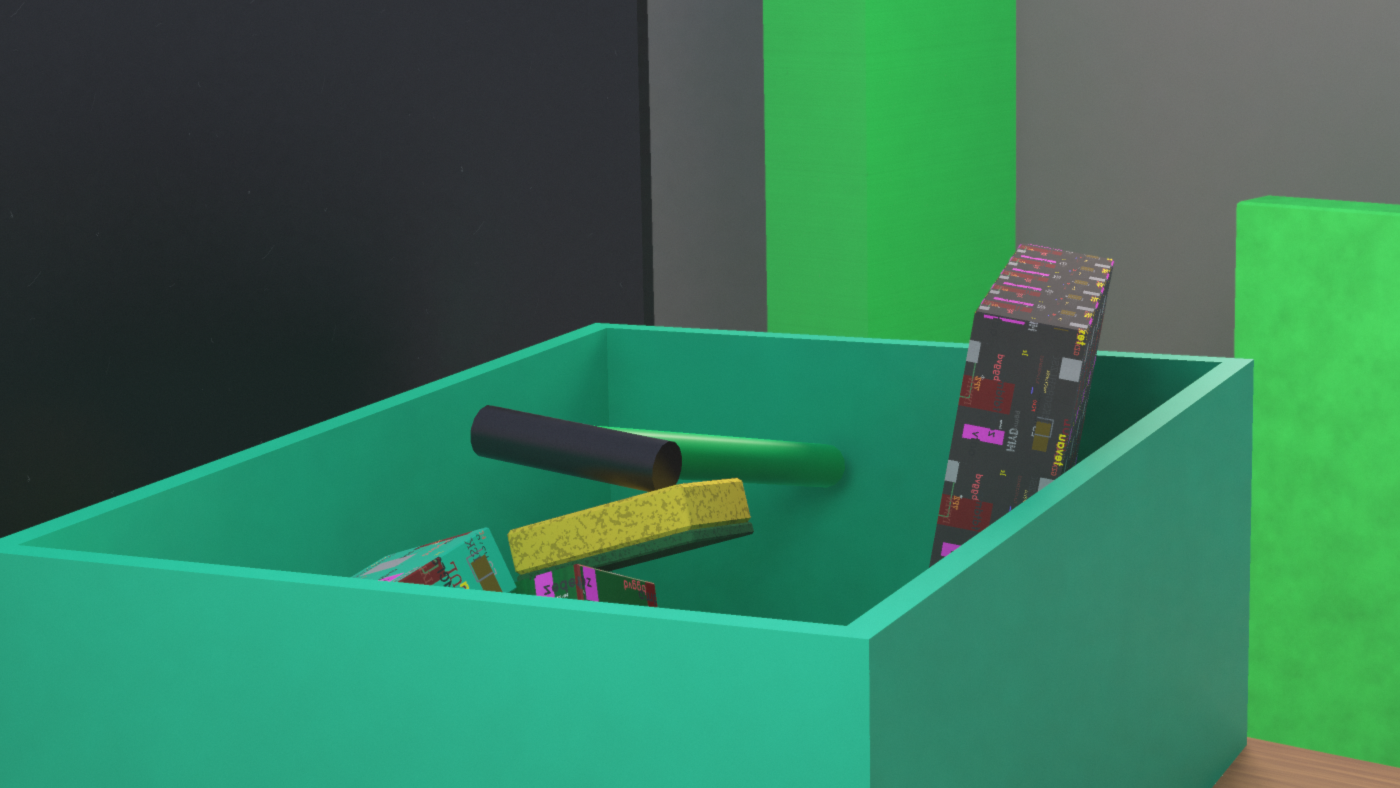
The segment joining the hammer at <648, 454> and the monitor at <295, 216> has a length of 0.41 metres.
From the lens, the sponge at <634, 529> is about 1.38 metres away.
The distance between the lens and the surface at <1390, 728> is 4.19 metres.
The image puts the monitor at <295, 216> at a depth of 1.73 metres.
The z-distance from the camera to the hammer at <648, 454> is 1.41 metres.
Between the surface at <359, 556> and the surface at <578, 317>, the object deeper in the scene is the surface at <578, 317>.
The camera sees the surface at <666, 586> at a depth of 1.75 metres.
